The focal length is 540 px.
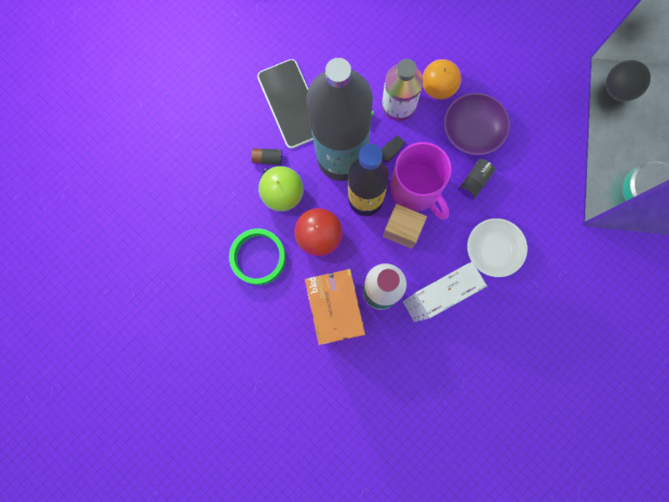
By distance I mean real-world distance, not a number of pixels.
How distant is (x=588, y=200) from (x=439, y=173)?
0.840 feet

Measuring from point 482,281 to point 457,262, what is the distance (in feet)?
0.627

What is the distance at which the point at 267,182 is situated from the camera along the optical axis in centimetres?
87.7

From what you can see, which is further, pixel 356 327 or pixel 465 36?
pixel 465 36

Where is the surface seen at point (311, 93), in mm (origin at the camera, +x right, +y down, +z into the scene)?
(-30, -204, 706)

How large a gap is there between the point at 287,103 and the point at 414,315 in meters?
0.430

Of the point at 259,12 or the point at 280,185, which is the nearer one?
the point at 280,185

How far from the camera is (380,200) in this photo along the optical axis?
858 millimetres

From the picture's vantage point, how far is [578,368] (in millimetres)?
880

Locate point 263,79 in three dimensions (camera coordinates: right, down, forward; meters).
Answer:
(-0.125, -0.305, 0.967)

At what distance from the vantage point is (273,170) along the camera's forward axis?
88.5 centimetres

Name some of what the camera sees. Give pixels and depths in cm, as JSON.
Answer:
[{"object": "bottle", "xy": [401, 90], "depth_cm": 85.5}, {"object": "bowl", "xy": [497, 248], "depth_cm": 91.1}, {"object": "phone", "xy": [288, 101], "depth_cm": 95.9}]

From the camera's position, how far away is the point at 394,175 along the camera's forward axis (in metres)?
0.856

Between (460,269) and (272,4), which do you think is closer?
(460,269)

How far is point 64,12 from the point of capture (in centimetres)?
100.8

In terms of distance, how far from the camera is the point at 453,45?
975mm

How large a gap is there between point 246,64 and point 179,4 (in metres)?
0.174

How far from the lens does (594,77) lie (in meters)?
0.951
